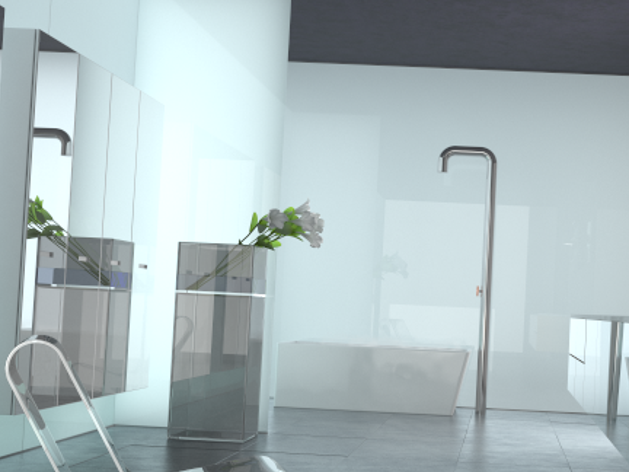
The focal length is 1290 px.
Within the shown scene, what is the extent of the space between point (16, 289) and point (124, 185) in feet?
6.46

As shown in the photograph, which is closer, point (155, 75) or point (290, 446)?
point (290, 446)

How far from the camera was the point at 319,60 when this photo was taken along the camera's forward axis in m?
14.6

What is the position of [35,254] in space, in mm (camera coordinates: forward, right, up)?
(7764, -1611, -107)

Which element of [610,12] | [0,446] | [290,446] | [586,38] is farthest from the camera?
[586,38]

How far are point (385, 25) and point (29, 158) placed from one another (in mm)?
5626

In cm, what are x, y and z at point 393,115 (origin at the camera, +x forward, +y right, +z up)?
(1446, 89, 134)

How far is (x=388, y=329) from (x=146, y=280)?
15.7 feet

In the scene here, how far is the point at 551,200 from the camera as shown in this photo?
14145 mm

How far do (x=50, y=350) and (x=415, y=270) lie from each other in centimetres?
682

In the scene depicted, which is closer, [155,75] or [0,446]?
[0,446]

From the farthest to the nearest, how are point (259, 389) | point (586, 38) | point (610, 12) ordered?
point (586, 38)
point (610, 12)
point (259, 389)

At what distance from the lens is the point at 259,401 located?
10.6 meters

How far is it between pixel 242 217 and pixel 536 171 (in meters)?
4.65

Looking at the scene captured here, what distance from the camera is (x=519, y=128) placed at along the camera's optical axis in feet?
46.7

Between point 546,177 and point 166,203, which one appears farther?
point 546,177

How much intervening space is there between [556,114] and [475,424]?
394 cm

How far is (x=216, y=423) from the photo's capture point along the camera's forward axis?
9850mm

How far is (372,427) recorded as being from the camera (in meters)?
11.4

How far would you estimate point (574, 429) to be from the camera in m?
12.1

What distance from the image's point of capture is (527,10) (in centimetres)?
1148

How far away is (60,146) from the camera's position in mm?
8089

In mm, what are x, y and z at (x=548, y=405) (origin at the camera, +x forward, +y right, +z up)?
(14020, 2568, -1870)
